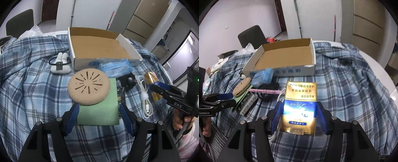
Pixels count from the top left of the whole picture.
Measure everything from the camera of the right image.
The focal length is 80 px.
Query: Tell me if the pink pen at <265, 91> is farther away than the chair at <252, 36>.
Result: No
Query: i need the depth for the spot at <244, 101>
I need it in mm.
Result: Somewhere near 152 millimeters.
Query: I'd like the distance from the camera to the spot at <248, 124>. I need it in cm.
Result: I'd estimate 6.4 centimeters.
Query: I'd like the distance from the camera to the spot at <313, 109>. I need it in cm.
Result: 10.7 centimeters.
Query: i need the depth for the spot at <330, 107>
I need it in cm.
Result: Close to 14.1 centimeters.
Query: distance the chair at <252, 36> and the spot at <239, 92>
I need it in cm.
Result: Estimated: 99.7 centimeters.
